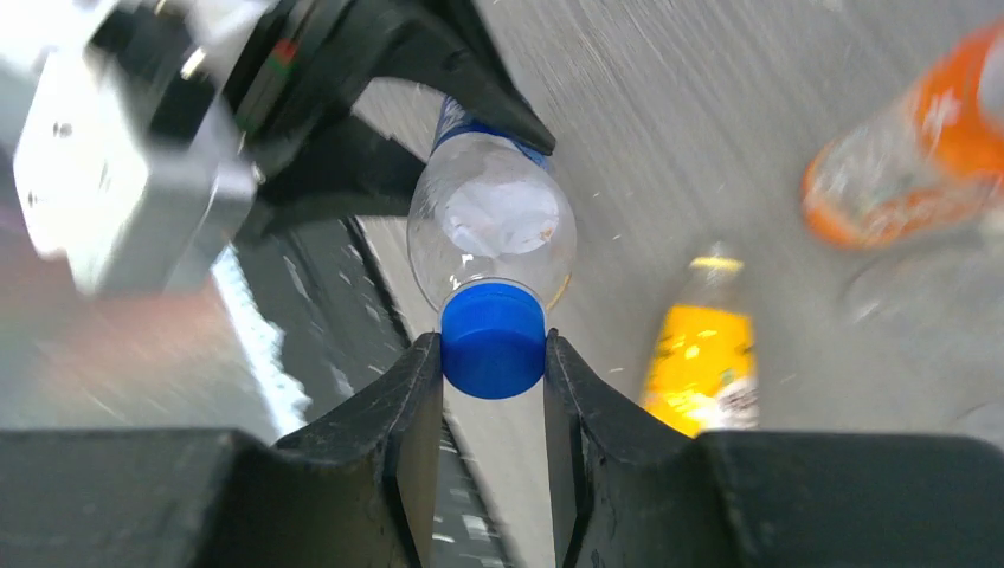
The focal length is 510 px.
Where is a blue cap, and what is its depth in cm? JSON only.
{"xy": [493, 314], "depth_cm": 13.6}
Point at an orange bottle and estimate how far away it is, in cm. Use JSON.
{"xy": [905, 178], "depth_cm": 22.7}
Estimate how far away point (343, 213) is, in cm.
20.3
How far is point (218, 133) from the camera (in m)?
0.107
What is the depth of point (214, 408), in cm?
43.1
